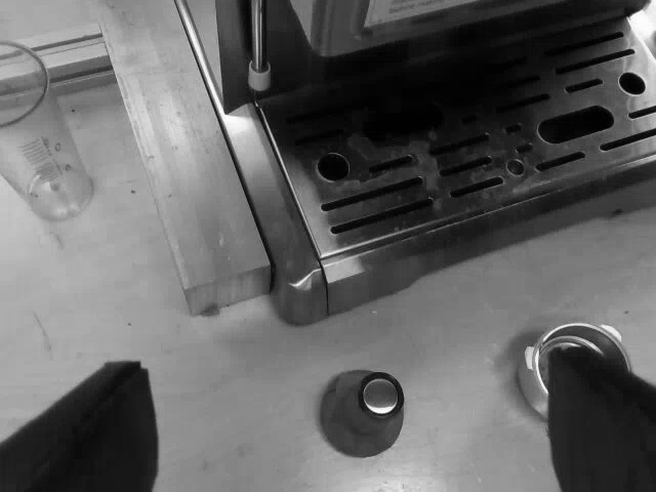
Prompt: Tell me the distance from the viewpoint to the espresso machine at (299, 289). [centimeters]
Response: 35.1 centimeters

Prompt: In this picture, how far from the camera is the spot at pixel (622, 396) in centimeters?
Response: 9.4 centimeters

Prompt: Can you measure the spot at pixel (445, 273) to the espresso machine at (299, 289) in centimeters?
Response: 11.8 centimeters

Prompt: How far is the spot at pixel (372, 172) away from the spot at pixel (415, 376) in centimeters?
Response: 13.0 centimeters

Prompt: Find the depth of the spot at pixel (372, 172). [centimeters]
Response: 37.7 centimeters

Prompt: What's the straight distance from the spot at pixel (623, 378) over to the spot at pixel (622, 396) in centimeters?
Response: 0.6 centimeters

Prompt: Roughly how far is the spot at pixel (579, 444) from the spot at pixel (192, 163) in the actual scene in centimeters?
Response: 30.6 centimeters

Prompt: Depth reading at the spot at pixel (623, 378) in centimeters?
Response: 10.0 centimeters

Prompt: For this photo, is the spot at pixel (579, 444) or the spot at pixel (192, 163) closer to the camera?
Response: the spot at pixel (579, 444)

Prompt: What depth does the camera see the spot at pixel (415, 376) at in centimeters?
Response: 39.2 centimeters

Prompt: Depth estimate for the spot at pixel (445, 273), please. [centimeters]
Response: 42.1 centimeters

